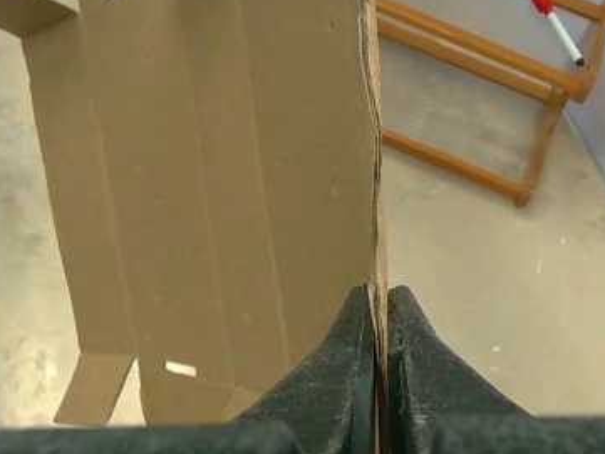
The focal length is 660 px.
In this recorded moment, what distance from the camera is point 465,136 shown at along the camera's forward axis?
0.779 meters

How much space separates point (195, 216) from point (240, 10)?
0.089 meters

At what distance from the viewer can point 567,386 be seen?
2.039 ft

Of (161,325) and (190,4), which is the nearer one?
(190,4)

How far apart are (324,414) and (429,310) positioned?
1.938 ft

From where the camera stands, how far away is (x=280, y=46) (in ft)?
0.722

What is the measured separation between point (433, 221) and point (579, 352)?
0.673ft

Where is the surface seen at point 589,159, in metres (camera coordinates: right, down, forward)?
(0.356, -0.084, 0.780)

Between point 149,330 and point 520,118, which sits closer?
point 149,330

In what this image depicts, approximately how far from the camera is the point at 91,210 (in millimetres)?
343

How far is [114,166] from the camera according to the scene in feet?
1.049

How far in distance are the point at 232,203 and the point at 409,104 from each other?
1.892 feet

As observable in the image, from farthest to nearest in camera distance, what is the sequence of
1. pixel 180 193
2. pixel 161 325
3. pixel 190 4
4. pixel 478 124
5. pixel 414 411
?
1. pixel 478 124
2. pixel 161 325
3. pixel 180 193
4. pixel 190 4
5. pixel 414 411

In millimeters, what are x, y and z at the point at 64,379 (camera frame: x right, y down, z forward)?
(-201, 130, 592)

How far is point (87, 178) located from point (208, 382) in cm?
12.3

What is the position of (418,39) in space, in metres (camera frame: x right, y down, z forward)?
(0.141, -0.229, 0.791)

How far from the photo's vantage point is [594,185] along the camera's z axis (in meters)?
0.759

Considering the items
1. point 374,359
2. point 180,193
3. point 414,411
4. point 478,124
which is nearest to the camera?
point 414,411

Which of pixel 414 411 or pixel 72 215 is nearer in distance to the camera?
pixel 414 411

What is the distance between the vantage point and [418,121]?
0.783 metres

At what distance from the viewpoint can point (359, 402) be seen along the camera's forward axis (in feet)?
0.275

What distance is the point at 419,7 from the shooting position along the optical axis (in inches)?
26.18

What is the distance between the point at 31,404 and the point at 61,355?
0.149ft
